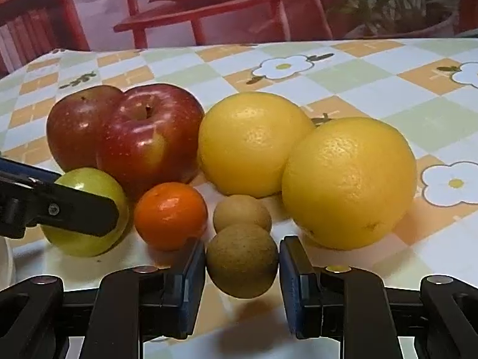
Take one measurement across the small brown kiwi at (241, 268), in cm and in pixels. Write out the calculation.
Actual span ≈ 2.4 cm
Edges: (241, 222), (241, 298)
Span in pixels = 298 - 222 = 76 px
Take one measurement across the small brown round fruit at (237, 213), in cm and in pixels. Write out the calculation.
Actual span ≈ 2.5 cm
Edges: (212, 214), (269, 212)
Span in pixels = √((269 - 212)² + (214 - 212)²) = 57 px
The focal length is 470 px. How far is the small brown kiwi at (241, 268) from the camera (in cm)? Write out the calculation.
Distance = focal length × actual span / span in pixels = 470 × 2.4 / 76 = 14.8 cm
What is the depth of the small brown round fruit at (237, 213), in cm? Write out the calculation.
Distance = focal length × actual span / span in pixels = 470 × 2.5 / 57 = 20.6 cm
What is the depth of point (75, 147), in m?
0.275
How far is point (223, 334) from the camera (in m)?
0.172
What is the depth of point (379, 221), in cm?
17.3
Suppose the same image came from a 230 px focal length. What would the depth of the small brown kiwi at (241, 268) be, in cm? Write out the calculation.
Distance = focal length × actual span / span in pixels = 230 × 2.4 / 76 = 7.3 cm
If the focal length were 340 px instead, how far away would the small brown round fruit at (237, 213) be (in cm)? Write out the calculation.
Distance = focal length × actual span / span in pixels = 340 × 2.5 / 57 = 14.9 cm
